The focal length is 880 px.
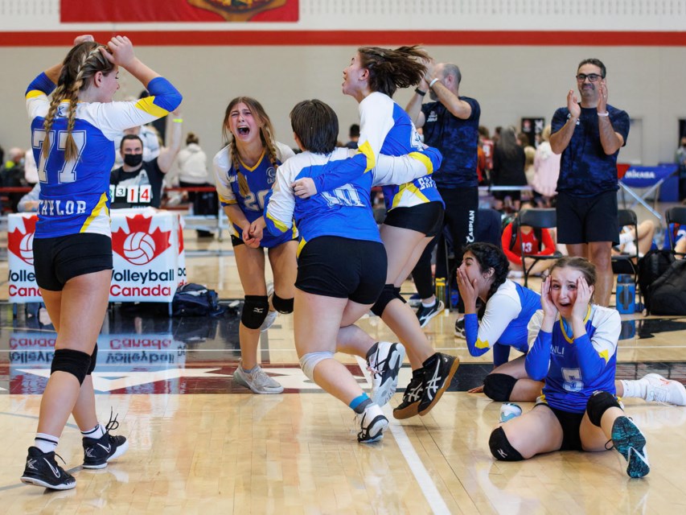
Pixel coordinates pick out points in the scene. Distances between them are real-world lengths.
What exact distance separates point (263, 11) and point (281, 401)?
15188mm

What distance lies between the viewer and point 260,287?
4.81 metres

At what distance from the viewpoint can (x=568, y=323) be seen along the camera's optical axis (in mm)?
3681

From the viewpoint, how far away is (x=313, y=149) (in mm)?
3928

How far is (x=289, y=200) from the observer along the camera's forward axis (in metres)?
3.89

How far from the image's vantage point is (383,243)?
4.21 m

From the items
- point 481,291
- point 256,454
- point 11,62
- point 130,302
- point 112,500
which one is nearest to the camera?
point 112,500

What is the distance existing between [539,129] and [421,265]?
13.6m

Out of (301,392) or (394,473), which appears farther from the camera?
(301,392)

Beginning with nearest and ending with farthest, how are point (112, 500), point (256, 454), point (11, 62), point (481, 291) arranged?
point (112, 500) → point (256, 454) → point (481, 291) → point (11, 62)

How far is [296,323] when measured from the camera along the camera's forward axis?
151 inches

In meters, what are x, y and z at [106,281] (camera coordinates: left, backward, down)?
(0.91, -3.39, 0.09)

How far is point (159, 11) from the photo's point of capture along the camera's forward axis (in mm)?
18410

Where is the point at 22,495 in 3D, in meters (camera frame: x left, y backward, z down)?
(1.16, -3.22, 0.86)

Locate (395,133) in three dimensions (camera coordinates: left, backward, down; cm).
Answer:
(-26, -439, -61)

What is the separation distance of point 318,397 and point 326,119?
1606 millimetres

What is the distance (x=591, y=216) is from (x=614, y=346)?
2.74m

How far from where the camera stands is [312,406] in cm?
457

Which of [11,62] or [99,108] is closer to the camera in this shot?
[99,108]

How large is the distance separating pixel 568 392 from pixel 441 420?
2.58 feet

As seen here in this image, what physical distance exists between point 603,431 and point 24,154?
15871 millimetres

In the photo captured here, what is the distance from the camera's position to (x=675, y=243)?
357 inches

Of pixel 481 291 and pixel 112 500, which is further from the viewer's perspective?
pixel 481 291
